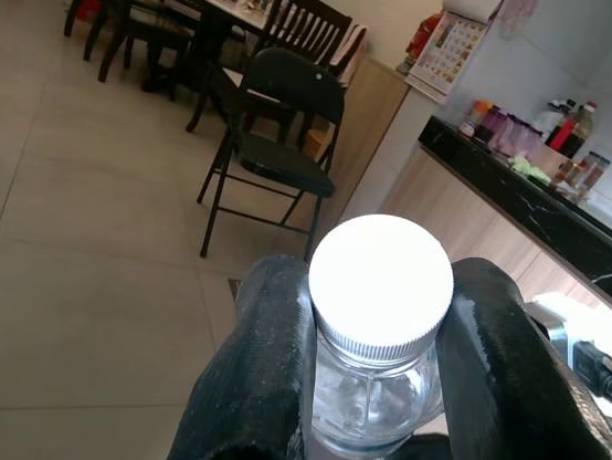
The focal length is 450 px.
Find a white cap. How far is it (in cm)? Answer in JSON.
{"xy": [380, 278], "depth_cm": 8.7}
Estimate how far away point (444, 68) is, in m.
1.319
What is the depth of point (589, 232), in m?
0.922
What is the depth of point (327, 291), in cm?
8.6
